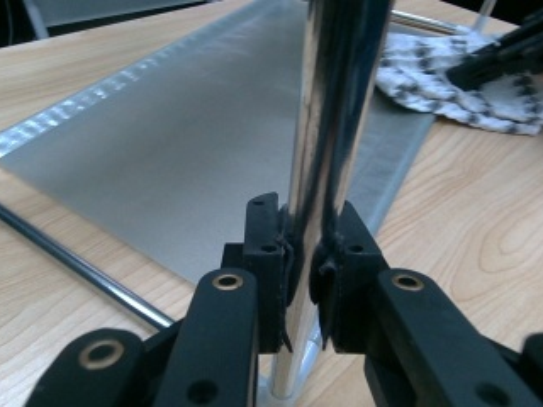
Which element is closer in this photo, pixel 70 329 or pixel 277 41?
pixel 70 329

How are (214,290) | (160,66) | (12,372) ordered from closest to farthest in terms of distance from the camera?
(214,290) → (12,372) → (160,66)

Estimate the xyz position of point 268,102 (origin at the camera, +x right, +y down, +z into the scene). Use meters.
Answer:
(-0.003, -0.089, 0.327)

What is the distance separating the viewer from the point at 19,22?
132.3 cm

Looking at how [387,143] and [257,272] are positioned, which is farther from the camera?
[387,143]

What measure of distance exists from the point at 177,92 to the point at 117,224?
0.157 metres

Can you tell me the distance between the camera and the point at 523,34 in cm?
29.7

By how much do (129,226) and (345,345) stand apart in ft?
0.570

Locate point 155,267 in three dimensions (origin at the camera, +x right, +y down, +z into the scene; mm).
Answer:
(-65, 36, 203)

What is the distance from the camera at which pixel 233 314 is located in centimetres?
6.3

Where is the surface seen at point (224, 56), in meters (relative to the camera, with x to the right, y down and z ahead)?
(-0.049, -0.154, 0.385)

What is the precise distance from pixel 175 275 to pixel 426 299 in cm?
15.7

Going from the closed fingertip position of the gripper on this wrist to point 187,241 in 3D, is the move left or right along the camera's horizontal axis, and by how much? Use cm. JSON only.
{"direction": "left", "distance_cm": 5.6}

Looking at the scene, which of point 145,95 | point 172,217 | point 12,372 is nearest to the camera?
point 12,372

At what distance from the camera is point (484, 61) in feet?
1.004

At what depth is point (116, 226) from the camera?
22.1 centimetres

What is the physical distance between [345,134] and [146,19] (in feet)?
1.537

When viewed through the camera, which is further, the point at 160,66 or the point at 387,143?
the point at 160,66

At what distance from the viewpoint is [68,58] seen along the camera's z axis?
14.48 inches

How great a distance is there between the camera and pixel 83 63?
0.362m

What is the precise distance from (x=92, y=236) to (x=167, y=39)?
28.2 centimetres

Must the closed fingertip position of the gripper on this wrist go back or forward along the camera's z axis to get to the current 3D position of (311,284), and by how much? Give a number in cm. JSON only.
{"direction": "back", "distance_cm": 2.7}

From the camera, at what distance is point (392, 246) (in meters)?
0.223

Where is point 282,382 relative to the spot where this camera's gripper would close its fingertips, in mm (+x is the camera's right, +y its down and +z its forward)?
(-2, 52, 9)

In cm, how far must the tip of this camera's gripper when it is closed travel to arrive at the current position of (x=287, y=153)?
17.2

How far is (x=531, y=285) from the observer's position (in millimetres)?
209

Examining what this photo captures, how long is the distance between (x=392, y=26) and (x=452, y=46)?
13.6 cm
